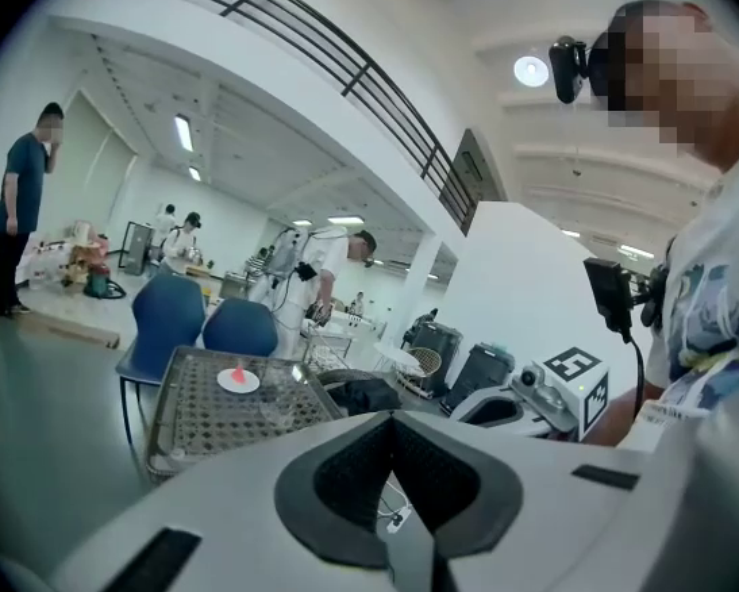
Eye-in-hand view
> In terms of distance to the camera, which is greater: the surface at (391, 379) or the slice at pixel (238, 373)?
the surface at (391, 379)
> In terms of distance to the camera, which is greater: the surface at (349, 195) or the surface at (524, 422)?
the surface at (349, 195)
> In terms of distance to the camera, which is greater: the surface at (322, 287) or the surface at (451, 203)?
the surface at (451, 203)
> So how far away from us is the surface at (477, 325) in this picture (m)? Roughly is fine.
~3.0 m
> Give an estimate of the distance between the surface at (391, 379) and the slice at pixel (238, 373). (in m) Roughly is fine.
~2.6 m
